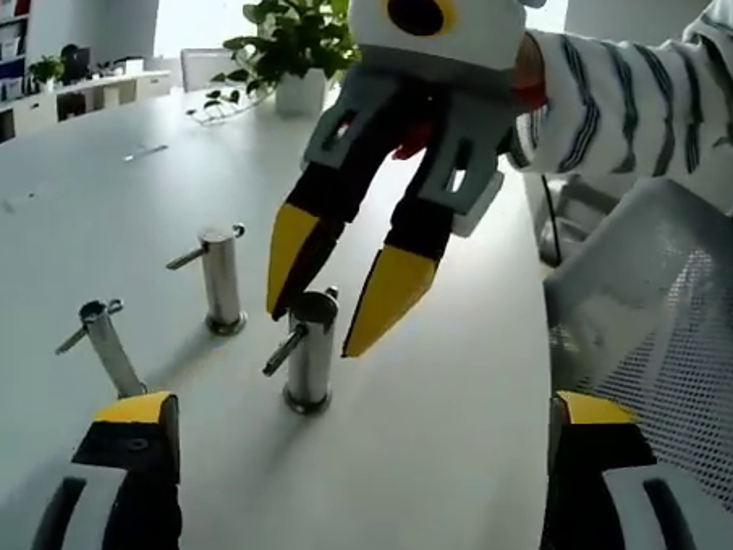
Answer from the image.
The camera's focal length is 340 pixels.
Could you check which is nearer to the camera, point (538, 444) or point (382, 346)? point (538, 444)
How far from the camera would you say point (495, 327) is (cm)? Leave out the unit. 24.7
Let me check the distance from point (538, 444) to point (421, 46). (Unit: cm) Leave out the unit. 21.3
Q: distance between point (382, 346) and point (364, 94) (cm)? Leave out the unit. 14.8
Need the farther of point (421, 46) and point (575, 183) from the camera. point (575, 183)
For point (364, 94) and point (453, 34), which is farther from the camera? point (364, 94)
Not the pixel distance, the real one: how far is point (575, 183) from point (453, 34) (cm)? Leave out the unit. 138.3
